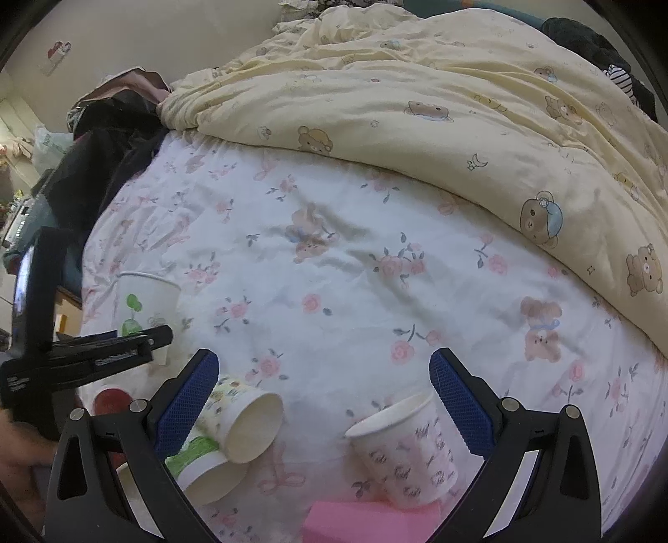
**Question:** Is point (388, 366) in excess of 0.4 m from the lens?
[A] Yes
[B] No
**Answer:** [B]

